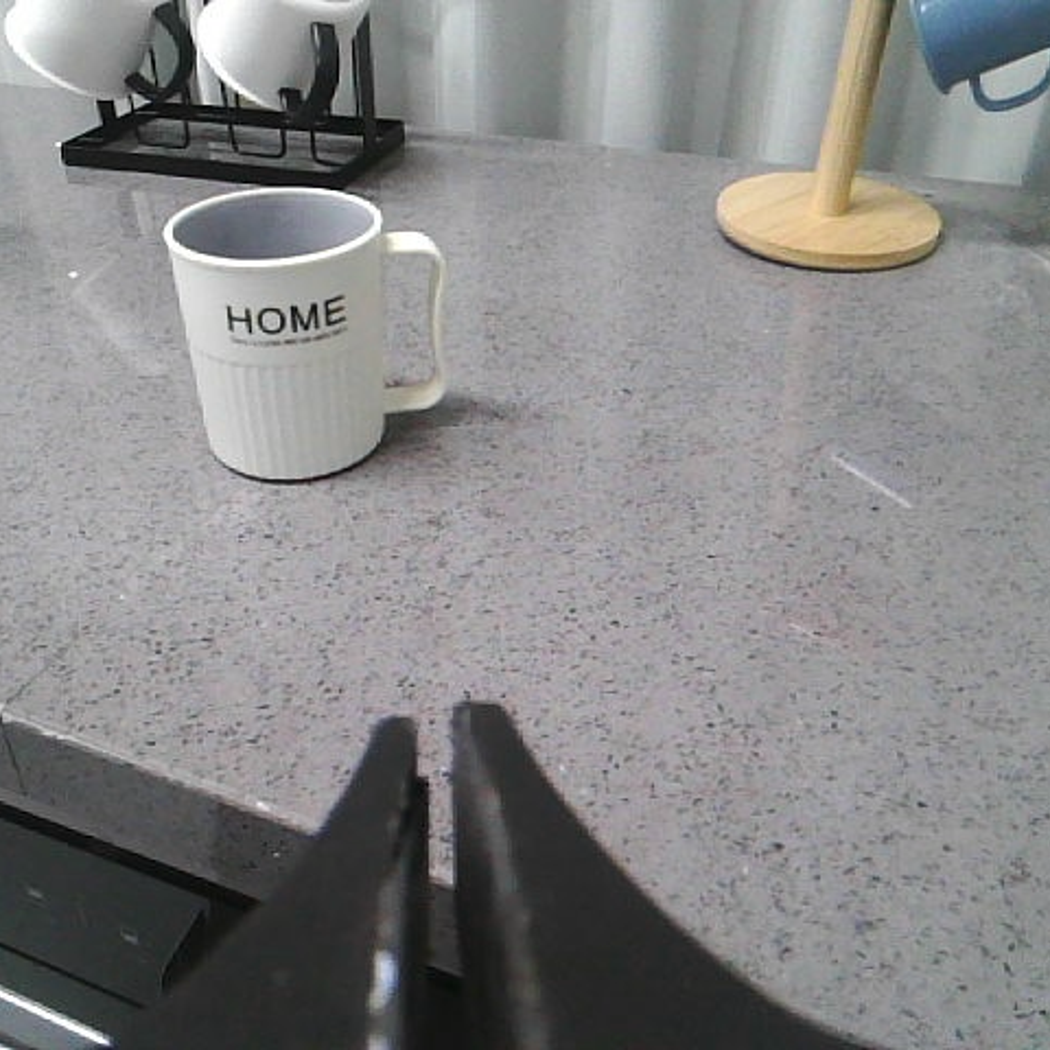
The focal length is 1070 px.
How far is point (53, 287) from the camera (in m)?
0.605
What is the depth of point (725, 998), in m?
0.064
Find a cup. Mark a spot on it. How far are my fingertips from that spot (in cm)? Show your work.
Where the fingertips would meet: pixel (450, 793), depth ≈ 11.7 cm
Cup: pixel (276, 267), depth ≈ 35.2 cm
Ahead = object depth - fingertip depth = 35.2 - 11.7 = 23.5 cm
Right of the fingertips ≈ -5.6 cm
Down from the fingertips ≈ -10.9 cm
Total distance = √(ahead² + right² + down²) = √(23.5² + (-5.6)² + (-10.9)²) = 26.5 cm
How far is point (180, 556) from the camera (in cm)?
38.1
